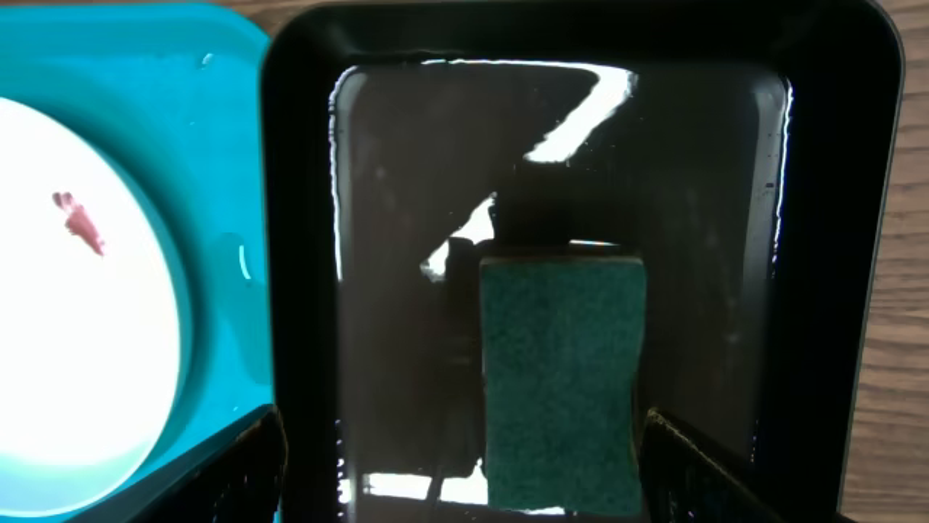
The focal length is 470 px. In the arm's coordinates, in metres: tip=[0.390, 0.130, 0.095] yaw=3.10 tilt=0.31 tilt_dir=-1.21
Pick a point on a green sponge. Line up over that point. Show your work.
Green sponge: at (562, 304)
Going straight down, the gripper lands at: (485, 334)
Error right in the image ≈ 0.026 m
Error up in the image ≈ 0.010 m
Image right, in the arm's axes = (cos(yaw), sin(yaw)) = (cos(3.10), sin(3.10)) = (-0.999, 0.042)
Image up, in the arm's axes = (-sin(yaw), cos(yaw)) = (-0.042, -0.999)
Move = error right * image right + error up * image up = 0.026 * (-0.999, 0.042) + 0.010 * (-0.042, -0.999) = (-0.026, -0.009) m
Goal = tip + move = (0.390, 0.130) + (-0.026, -0.009) = (0.364, 0.121) m
Length of the move = sqrt((-0.026)^2 + (-0.009)^2) = 0.028 m
Lined up before moving (within 0.02 m)? 0.028 >= 0.02, so no
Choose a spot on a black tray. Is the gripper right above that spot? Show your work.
Black tray: at (828, 42)
Going straight down, the gripper lands at: (485, 334)
Error right in the image ≈ 0.102 m
Error up in the image ≈ 0.092 m
Image right, in the arm's axes = (cos(yaw), sin(yaw)) = (cos(3.10), sin(3.10)) = (-0.999, 0.042)
Image up, in the arm's axes = (-sin(yaw), cos(yaw)) = (-0.042, -0.999)
Move = error right * image right + error up * image up = 0.102 * (-0.999, 0.042) + 0.092 * (-0.042, -0.999) = (-0.106, -0.088) m
Goal = tip + move = (0.390, 0.130) + (-0.106, -0.088) = (0.284, 0.042) m
Length of the move = sqrt((-0.106)^2 + (-0.088)^2) = 0.138 m
Lined up (within 0.02 m)? 0.138 >= 0.02, so no
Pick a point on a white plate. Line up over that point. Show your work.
White plate: at (89, 304)
Going straight down, the gripper lands at: (485, 334)
Error right in the image ≈ -0.186 m
Error up in the image ≈ -0.005 m, ignoring height (the point only appears above the landing spot because of the viewpoint)
Image right, in the arm's axes = (cos(yaw), sin(yaw)) = (cos(3.10), sin(3.10)) = (-0.999, 0.042)
Image up, in the arm's axes = (-sin(yaw), cos(yaw)) = (-0.042, -0.999)
Move = error right * image right + error up * image up = -0.186 * (-0.999, 0.042) + (-0.005) * (-0.042, -0.999) = (0.186, -0.003) m
Goal = tip + move = (0.390, 0.130) + (0.186, -0.003) = (0.576, 0.127) m
Length of the move = sqrt(0.186^2 + (-0.003)^2) = 0.186 m
Lined up before moving (within 0.02 m)? 0.186 >= 0.02, so no
